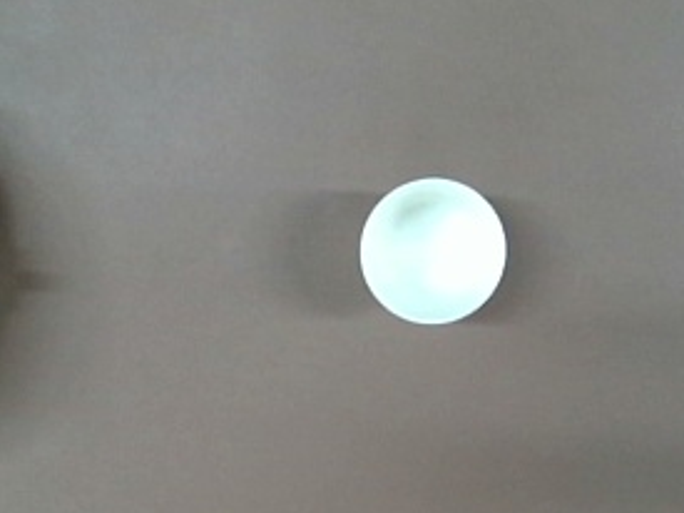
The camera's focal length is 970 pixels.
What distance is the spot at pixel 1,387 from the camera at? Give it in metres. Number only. 0.615
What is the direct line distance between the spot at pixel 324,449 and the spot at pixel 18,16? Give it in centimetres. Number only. 32.7
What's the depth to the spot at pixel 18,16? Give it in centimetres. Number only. 59.9
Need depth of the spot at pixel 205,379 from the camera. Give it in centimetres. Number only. 61.0
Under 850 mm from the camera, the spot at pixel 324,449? yes
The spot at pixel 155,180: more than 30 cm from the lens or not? yes
